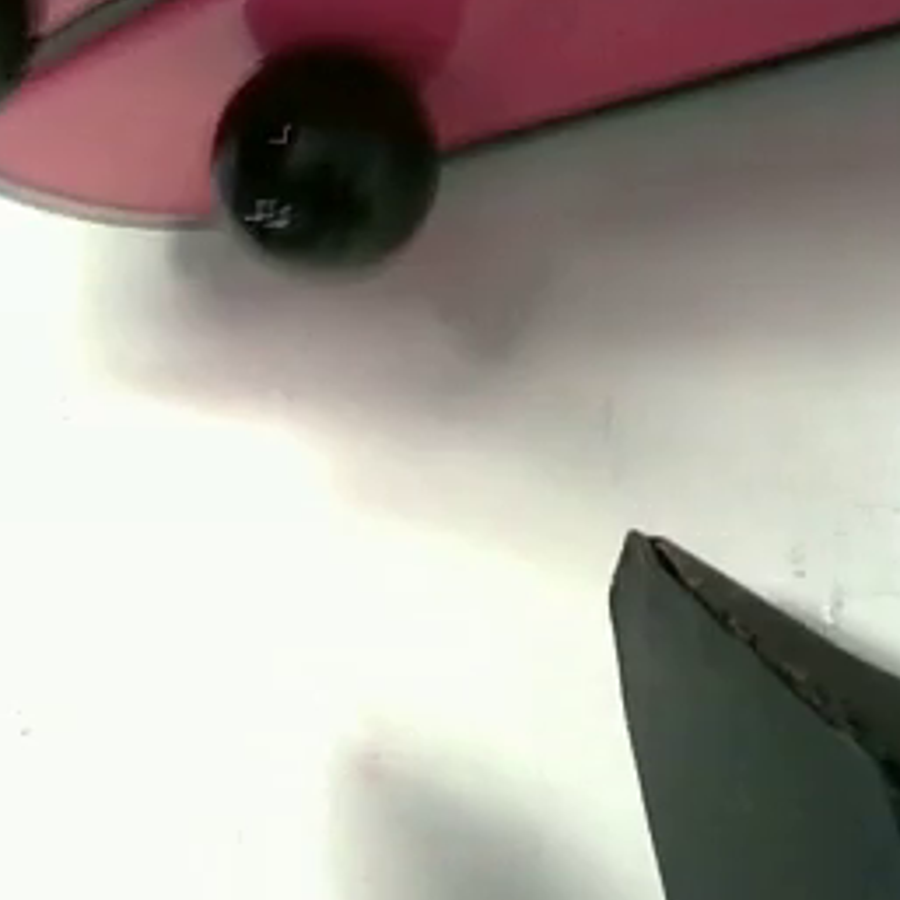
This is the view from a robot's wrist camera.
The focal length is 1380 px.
Operator: How about the black round knobs, does it exceed 0.07 meters across? Yes or no?
Robot: no
Operator: Camera-to-black round knobs range? Use a full sentence.
Robot: Looking through the camera, the black round knobs are about 0.173 meters away.
